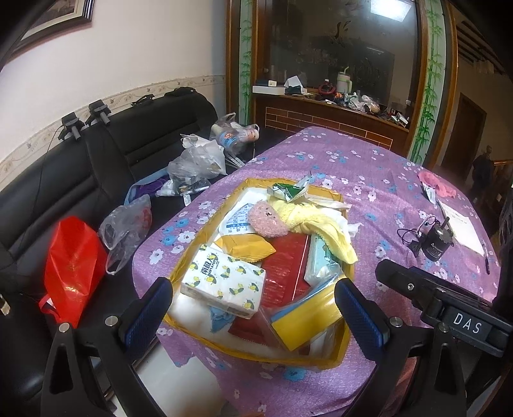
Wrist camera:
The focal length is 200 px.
Prompt: If a point cloud filter discards everything beyond a cutoff distance, which of the yellow soft toy or the lemon-print tissue pack could survive while the other is cut?
Response: The lemon-print tissue pack.

Prompt: Does reaching the lemon-print tissue pack with the camera take a longer move than reaching the yellow soft toy?
Response: No.

